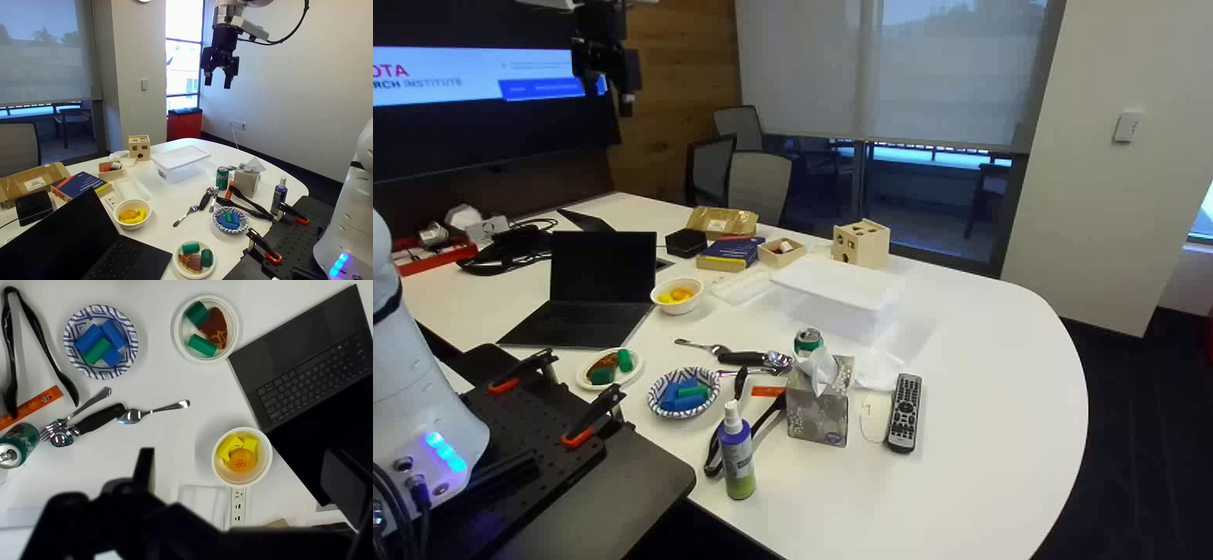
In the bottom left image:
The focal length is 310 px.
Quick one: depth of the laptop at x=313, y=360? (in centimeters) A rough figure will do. 78 cm.
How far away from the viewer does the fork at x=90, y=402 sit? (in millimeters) 704 mm.
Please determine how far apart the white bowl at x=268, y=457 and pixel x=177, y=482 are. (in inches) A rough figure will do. 10 in.
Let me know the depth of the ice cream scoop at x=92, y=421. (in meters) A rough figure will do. 0.70 m.
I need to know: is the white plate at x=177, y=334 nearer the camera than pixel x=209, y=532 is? No.
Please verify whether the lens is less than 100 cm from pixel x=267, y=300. Yes.
